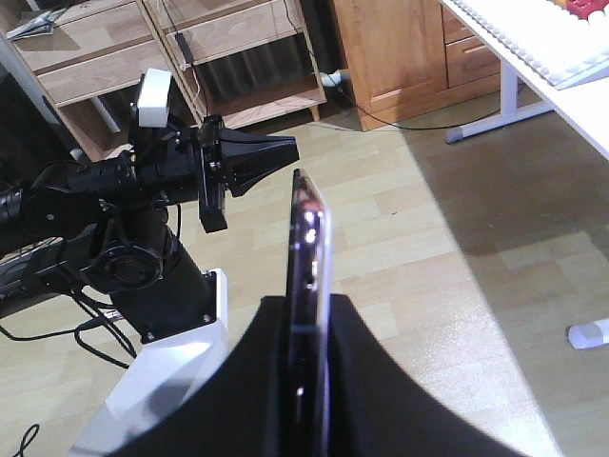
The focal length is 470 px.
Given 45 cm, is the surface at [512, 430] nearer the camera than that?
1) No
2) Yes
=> 1
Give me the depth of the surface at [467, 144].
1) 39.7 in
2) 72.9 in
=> 2
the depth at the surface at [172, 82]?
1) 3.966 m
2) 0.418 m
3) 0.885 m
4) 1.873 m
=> 2
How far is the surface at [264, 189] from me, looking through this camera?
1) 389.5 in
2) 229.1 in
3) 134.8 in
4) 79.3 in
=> 4
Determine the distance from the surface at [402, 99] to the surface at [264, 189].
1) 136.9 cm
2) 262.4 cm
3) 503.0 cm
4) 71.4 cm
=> 4
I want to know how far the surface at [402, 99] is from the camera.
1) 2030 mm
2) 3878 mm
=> 1
